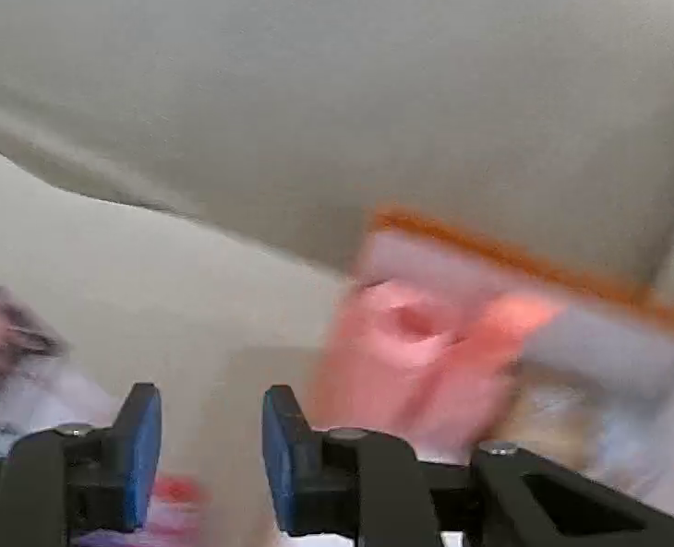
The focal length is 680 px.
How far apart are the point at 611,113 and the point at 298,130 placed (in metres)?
0.246

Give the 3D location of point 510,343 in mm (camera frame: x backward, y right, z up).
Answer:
(-380, 99, -40)

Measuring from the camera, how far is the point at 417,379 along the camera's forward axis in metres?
0.374

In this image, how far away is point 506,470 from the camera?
0.088m

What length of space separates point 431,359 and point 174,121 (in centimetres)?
28.5

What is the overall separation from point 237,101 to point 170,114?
0.056 meters

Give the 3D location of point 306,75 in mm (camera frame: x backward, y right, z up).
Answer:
(-503, -20, 149)

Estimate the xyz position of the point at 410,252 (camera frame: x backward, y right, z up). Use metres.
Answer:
(-0.381, 0.041, 0.011)

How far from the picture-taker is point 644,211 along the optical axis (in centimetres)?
50.9

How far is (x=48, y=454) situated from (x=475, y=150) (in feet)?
1.526

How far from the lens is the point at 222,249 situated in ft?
1.526

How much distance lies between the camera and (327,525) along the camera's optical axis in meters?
0.093

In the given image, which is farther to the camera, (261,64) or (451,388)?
(261,64)

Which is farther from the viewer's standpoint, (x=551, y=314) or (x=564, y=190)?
(x=564, y=190)

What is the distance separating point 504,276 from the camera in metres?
0.383

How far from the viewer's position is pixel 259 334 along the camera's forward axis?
41.5cm

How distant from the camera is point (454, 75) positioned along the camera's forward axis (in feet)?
1.627

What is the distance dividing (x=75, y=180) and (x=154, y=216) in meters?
0.114

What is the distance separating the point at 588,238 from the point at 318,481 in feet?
1.565

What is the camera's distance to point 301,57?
0.499m
